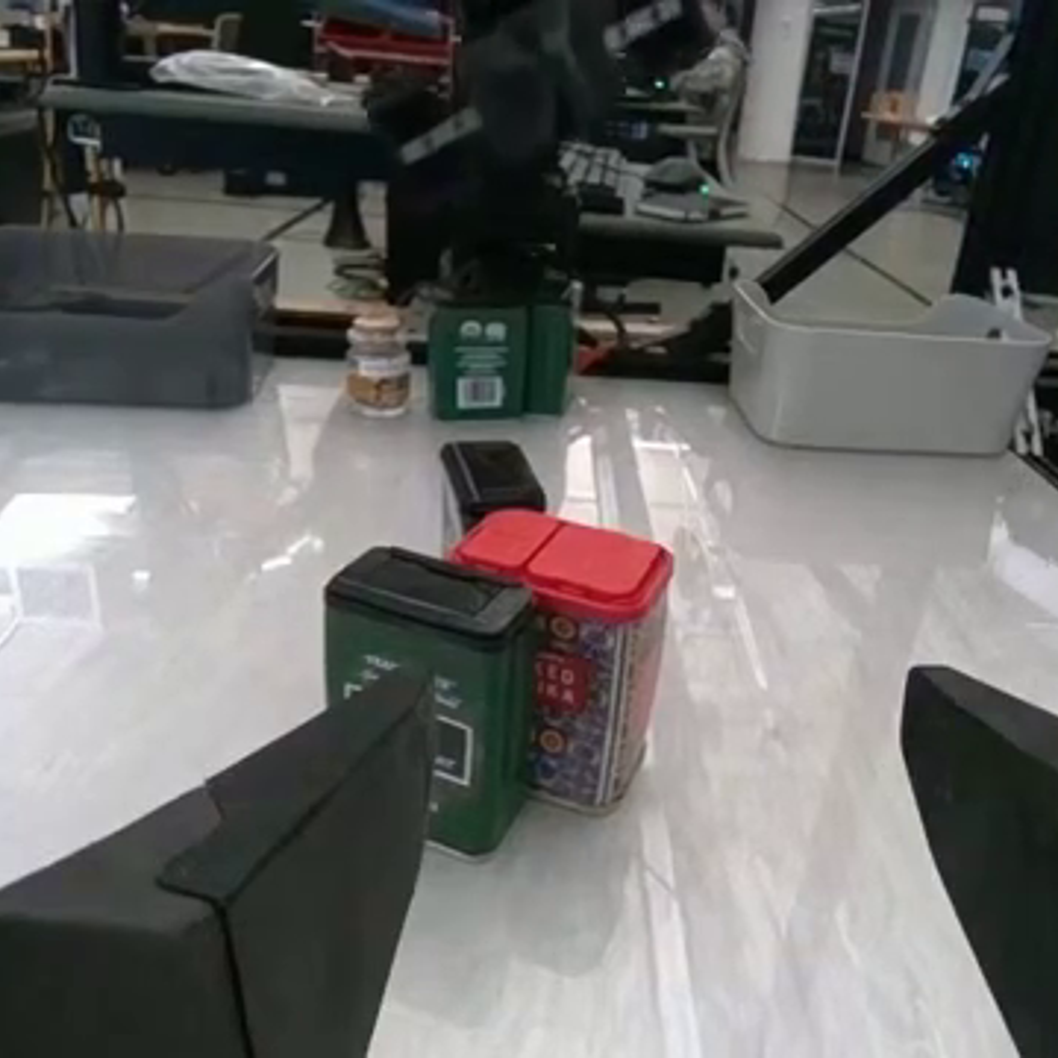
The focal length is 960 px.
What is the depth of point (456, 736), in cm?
27.2
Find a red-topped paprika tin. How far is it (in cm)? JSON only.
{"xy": [595, 571], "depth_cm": 29.0}
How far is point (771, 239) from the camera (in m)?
1.113
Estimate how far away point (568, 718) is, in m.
0.296
